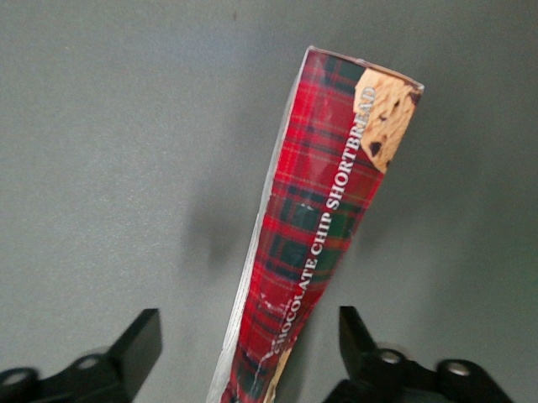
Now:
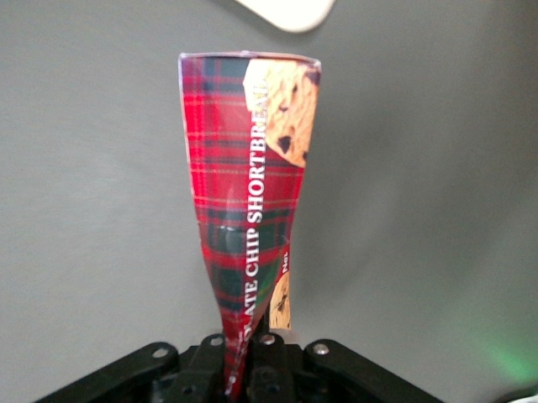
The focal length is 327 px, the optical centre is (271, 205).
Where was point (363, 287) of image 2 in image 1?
[388, 276]
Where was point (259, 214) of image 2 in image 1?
moved
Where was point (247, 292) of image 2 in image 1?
moved
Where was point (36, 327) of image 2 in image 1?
out of view
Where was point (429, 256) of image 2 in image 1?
[498, 204]
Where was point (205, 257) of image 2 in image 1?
moved
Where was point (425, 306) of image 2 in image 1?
[506, 290]
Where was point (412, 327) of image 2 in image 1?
[488, 328]
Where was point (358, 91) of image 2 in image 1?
out of view
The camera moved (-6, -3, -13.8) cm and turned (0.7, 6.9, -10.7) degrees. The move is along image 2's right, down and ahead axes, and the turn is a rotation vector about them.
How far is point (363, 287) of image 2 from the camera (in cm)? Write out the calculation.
Match in image 1: (388, 276)
Lens distortion: small
Without the rotation = (388, 276) rotated by (-0.7, -6.9, 10.7) degrees = (331, 294)
Disparity in x = 331 - 363 = -32 px
Pixels from centre = 331 - 271 = 60 px
Depth = (focal length * move right - pixels from centre * move ahead) / disparity = (327 * (-6) - 60 * (-13.8)) / (-32) = (-1962 - (-828)) / (-32) = -1134 / (-32) = 35.4 cm
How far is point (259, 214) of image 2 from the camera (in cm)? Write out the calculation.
Match in image 1: it moved, so can't triangulate
Estimated depth ~ 9.4 cm
